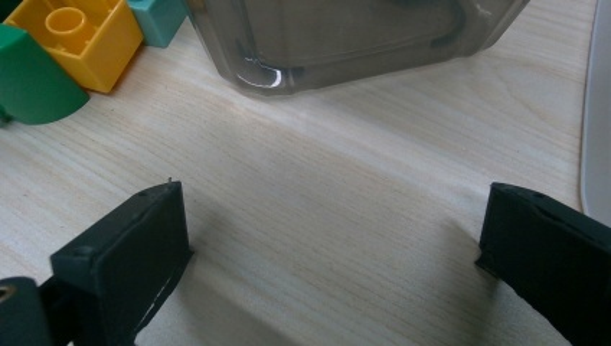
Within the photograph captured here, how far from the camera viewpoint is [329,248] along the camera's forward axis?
0.318ft

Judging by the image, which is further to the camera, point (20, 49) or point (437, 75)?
point (437, 75)

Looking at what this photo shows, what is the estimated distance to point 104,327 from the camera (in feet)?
0.173

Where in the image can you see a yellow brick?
(75, 38)

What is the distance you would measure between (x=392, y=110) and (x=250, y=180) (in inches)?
2.40

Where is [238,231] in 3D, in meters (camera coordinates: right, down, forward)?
(-0.021, 0.019, 0.099)

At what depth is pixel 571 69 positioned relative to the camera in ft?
0.430

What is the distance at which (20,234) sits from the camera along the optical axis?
0.322 feet

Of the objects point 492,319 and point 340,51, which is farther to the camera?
point 340,51

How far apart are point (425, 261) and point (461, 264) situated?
0.43 inches

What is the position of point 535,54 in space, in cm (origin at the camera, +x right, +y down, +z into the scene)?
(10.0, -5.2, 13.5)

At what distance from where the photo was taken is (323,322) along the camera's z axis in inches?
3.45

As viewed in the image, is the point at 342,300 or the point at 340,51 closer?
the point at 342,300

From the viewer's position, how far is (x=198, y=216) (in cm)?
10.1

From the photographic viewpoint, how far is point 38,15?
0.110m

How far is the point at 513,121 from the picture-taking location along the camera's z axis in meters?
0.119

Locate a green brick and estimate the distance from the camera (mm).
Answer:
(32, 82), 103 mm

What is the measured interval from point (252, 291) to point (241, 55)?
0.249 ft
